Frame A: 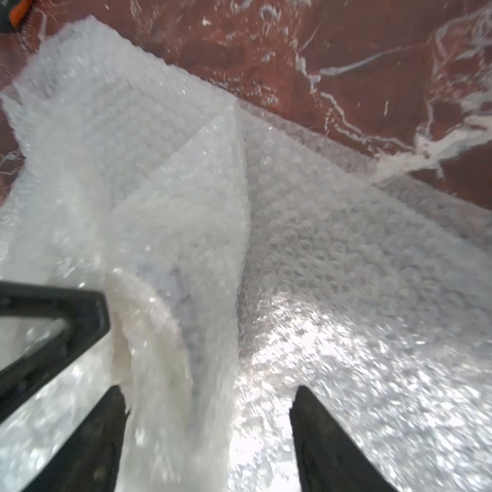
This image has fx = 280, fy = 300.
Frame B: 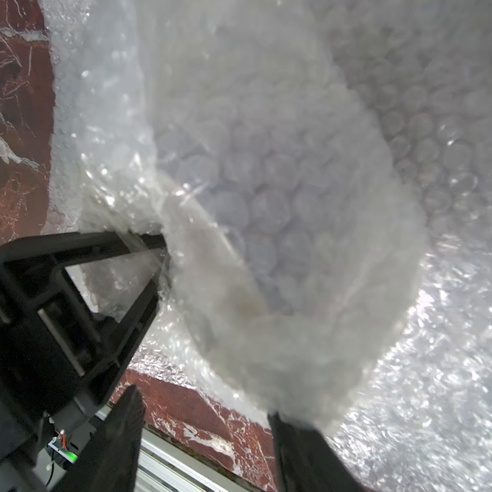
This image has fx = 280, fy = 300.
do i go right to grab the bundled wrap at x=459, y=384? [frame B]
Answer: yes
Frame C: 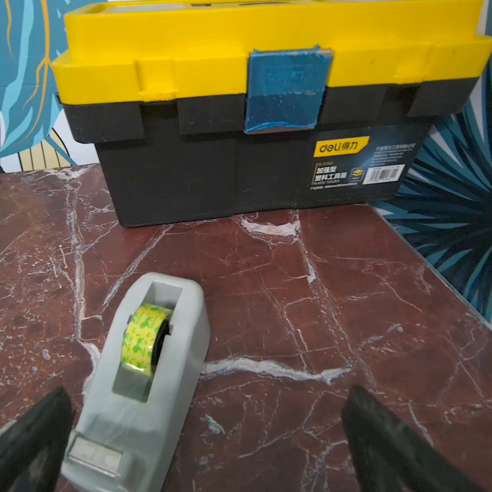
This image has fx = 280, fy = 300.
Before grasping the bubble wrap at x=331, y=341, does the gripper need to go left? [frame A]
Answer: no
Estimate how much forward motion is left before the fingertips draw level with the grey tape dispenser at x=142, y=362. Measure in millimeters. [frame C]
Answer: 46 mm
